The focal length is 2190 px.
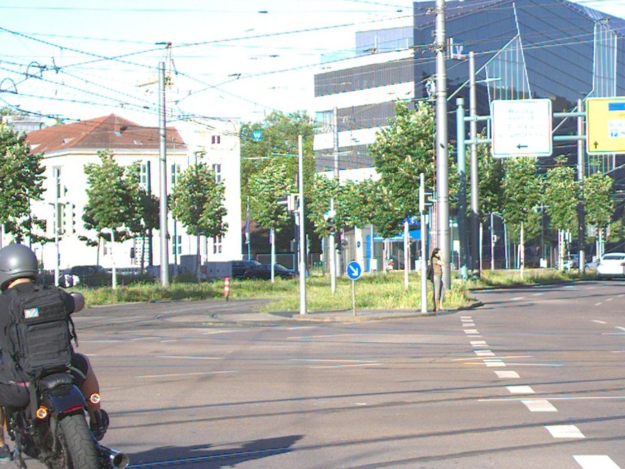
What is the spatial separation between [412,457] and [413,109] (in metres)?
56.3

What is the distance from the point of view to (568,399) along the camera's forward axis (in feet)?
71.0

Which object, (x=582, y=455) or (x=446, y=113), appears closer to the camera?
(x=582, y=455)

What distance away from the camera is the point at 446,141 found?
71.4m

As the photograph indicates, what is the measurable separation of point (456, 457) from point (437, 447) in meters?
0.84

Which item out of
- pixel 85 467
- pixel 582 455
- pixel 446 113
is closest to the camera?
pixel 85 467

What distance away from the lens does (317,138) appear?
5580cm

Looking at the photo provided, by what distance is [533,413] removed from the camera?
65.7ft

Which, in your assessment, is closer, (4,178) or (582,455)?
(582,455)

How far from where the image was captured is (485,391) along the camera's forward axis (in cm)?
2351

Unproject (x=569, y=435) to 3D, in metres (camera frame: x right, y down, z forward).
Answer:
(2.05, 1.60, 17.47)

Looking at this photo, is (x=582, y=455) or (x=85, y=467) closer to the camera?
(x=85, y=467)

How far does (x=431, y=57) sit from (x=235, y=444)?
1342 inches

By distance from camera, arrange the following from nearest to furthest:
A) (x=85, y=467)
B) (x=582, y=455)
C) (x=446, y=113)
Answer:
(x=85, y=467) < (x=582, y=455) < (x=446, y=113)

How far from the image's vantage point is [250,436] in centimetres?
1783

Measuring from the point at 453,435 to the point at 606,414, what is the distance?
256 cm

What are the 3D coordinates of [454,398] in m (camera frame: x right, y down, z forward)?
(1.45, 1.66, 22.34)

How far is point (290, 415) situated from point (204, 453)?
3907mm

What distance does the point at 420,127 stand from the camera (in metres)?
70.9

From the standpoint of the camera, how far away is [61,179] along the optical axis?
74.3 metres

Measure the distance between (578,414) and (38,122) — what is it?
56.0m

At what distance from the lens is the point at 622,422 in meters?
19.0

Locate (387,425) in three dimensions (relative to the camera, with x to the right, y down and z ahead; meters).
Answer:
(0.65, 1.64, 18.96)
